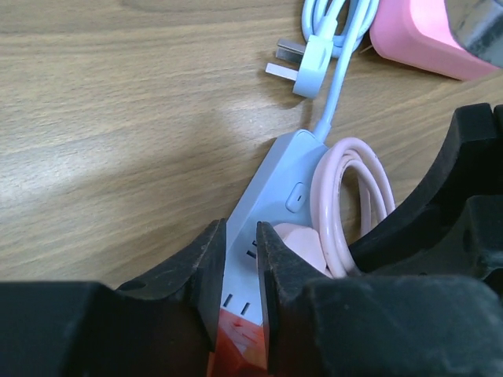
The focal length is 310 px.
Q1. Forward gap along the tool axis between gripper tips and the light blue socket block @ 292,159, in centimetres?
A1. 4.8 cm.

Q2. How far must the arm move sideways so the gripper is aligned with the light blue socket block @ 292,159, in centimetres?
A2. 2.9 cm right.

